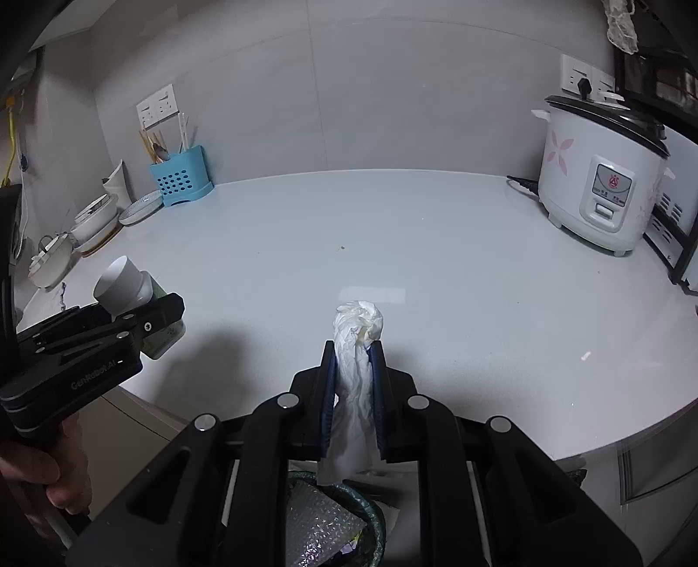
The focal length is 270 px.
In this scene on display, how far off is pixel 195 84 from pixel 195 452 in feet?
2.403

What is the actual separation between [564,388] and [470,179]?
1.469ft

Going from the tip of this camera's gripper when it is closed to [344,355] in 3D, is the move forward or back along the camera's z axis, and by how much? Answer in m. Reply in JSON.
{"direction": "back", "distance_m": 0.019}

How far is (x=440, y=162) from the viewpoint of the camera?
513 millimetres

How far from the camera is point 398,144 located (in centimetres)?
50.4

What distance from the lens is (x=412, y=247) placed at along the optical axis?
33.0 cm

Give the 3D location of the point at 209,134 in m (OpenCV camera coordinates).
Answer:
(-0.365, -0.374, 0.525)

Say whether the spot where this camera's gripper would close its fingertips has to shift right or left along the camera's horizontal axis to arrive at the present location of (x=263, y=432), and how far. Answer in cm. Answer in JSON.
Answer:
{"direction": "left", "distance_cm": 2.5}

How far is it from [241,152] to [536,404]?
28.12 inches

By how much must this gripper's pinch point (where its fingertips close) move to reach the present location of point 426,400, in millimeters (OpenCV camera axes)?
(21, -1, -54)

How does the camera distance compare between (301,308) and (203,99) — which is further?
(203,99)

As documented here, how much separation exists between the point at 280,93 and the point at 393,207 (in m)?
0.360

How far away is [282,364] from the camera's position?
0.730 feet

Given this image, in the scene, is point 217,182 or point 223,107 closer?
point 223,107

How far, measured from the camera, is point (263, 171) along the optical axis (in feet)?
1.935

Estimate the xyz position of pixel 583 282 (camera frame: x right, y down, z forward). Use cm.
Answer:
(29.3, -0.2, 25.4)

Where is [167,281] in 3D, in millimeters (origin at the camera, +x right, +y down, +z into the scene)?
(-282, -4, 331)

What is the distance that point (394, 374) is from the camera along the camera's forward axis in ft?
0.307

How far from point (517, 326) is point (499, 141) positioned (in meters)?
0.433

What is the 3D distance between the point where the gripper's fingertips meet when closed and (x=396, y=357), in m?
0.099

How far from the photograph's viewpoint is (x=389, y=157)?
1.734 feet

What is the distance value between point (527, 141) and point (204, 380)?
68.0 cm

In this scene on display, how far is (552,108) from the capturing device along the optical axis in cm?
26.7

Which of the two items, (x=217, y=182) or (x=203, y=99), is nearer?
(x=203, y=99)

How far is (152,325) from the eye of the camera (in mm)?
125

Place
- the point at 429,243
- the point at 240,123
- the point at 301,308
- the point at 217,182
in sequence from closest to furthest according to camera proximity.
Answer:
the point at 301,308 < the point at 429,243 < the point at 240,123 < the point at 217,182

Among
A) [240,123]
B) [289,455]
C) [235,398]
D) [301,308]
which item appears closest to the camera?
[289,455]
